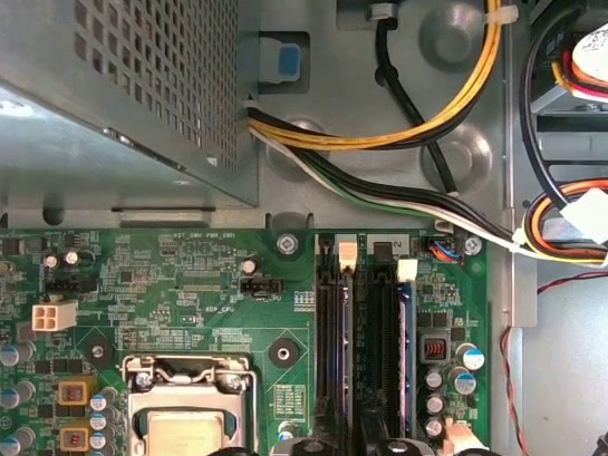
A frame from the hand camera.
depth of the surface at (x=242, y=47)
Give it in cm.
Looks like 15.8cm.
Work out how far the surface at (x=491, y=196) is from the surface at (x=553, y=408). Give it in cm.
About 9.5cm apart.
how far behind the surface at (x=141, y=104), depth-wise, is the surface at (x=491, y=196)? Give it in cm.
Close to 10.7cm.
